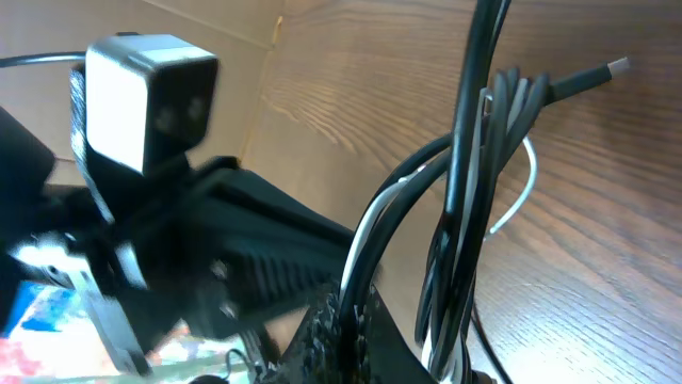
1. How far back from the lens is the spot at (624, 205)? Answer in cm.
roughly 23.1 cm
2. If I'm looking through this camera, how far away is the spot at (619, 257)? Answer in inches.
roughly 9.0 in
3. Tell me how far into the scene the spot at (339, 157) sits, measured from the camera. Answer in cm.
roughly 53.8 cm
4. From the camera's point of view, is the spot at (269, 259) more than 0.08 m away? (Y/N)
Y
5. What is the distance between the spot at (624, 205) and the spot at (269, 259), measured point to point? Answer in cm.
roughly 24.1 cm
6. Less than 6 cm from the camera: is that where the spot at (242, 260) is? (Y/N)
N
